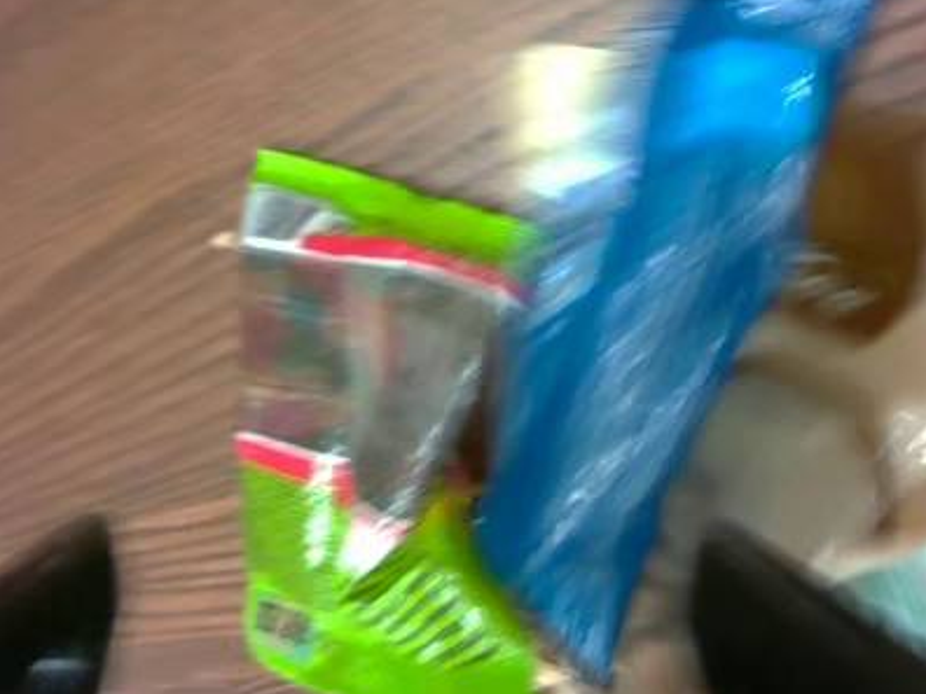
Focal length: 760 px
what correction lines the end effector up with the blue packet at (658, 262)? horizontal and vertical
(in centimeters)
5.7cm to the right and 0.4cm up

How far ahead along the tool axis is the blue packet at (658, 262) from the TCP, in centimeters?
8.3cm

